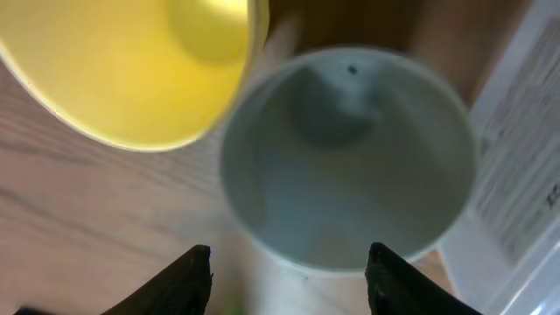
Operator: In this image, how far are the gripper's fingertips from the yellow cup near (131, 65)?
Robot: Roughly 9.5 cm.
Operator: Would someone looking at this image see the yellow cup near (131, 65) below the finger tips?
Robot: No.
